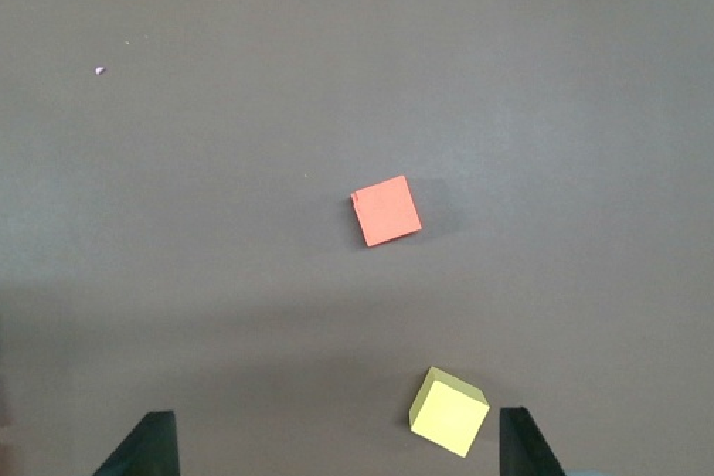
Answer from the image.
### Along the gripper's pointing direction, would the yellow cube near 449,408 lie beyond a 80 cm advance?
no

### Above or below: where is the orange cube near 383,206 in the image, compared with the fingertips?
above

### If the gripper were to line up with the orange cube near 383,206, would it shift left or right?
right

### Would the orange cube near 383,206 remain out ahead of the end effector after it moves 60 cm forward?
no

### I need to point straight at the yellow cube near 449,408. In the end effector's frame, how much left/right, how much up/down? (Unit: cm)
right: 9.1 cm, down: 18.5 cm

